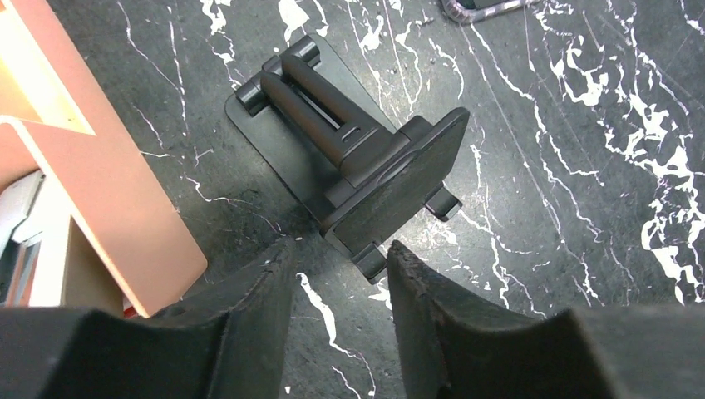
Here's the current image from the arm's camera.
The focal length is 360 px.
[request] is the black phone stand at (374, 166) more distant from the lens than the point at (256, 216)
Yes or no?
[reply] no
[request] How far are the black phone stand at (374, 166) and the point at (471, 214) from each other, in cm? Round it. Number only.
[reply] 13
[request] Which is closer to where the photo was taken from, the point at (234, 363) or the point at (500, 298)?
[reply] point at (234, 363)
[request] Compare the depth of the point at (685, 174) and the point at (322, 45); which is closer to the camera?
[reply] point at (322, 45)
